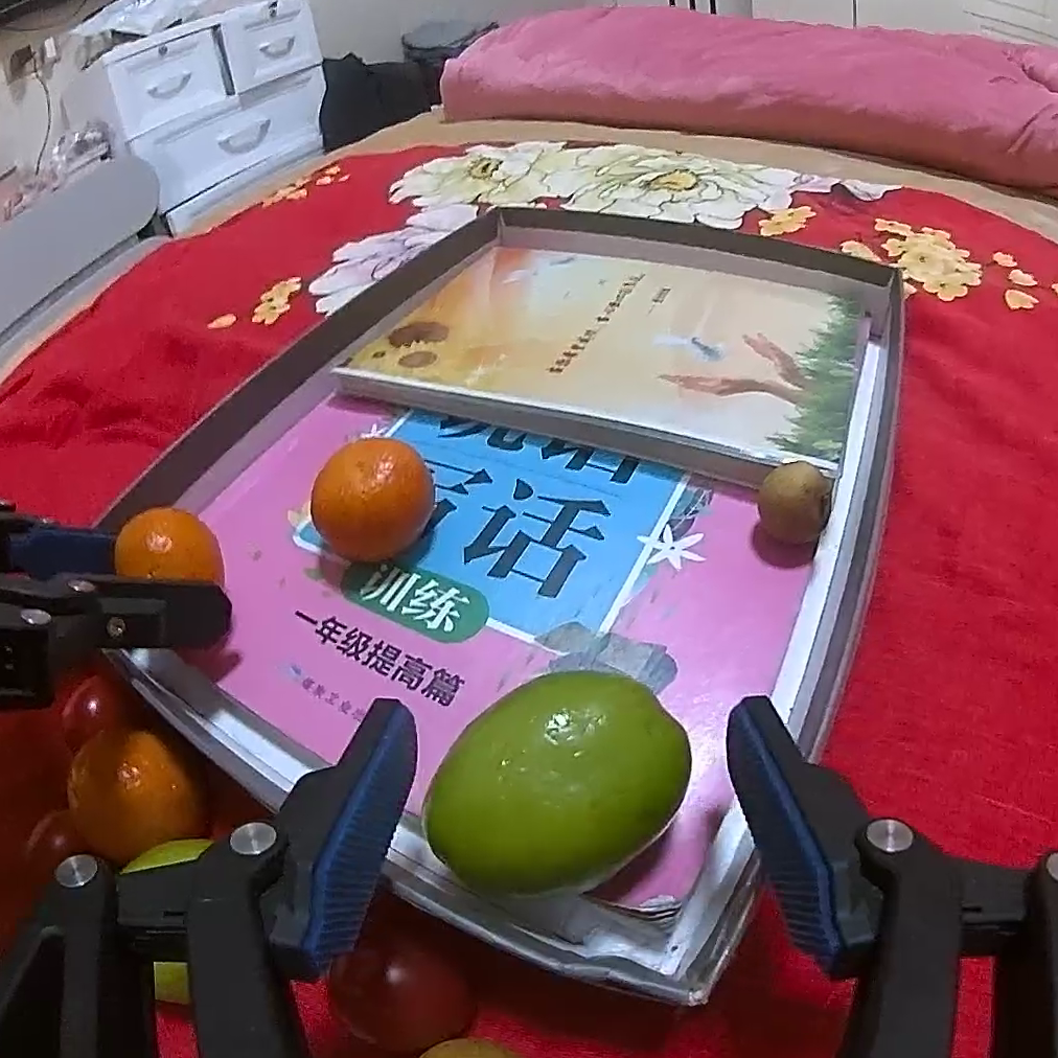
Which direction, left or right as seen in the image, should the green fruit at (562, 781) be nudged to get it closer to the orange at (371, 498)?
left
Tearing strips off a print of this image starting at its bottom, which of the green fruit at (562, 781) or the orange at (371, 498) is torn away first?
the green fruit
To crop the orange at (371, 498) out of this picture while leaving the green fruit at (562, 781) in, which edge, left or right, should the crop come from?
left
Compared with the green fruit at (562, 781), does the orange at (371, 498) need the focus ring turned more toward infinity?
yes
Looking from the bottom of the picture upward, is the green fruit at (562, 781) seen later than the orange at (371, 498)?
no
Of the statements the orange at (371, 498) is nearer or the green fruit at (562, 781) is nearer, regarding closeness to the lens, which one holds?
the green fruit is nearer
